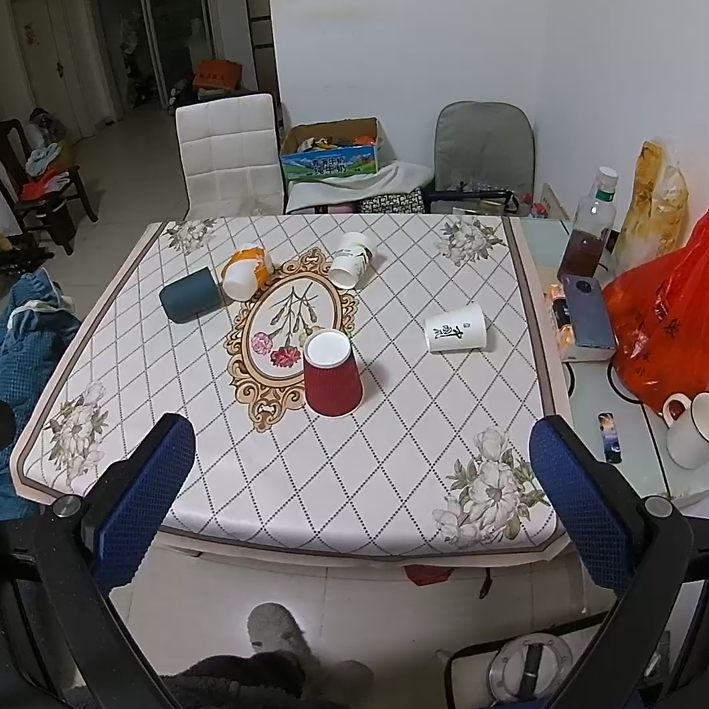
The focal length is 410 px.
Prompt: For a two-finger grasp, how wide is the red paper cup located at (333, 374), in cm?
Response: It measures about 7.0cm.

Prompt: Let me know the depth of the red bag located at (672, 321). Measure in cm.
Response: 44.1cm from the camera.

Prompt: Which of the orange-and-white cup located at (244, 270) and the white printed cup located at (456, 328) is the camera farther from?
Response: The orange-and-white cup.

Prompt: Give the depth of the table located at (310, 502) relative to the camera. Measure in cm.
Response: The camera is 44.7cm from the table located at (310, 502).

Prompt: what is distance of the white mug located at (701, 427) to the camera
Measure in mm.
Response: I'd say 395mm.

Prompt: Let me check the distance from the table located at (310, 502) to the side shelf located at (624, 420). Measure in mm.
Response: 456mm

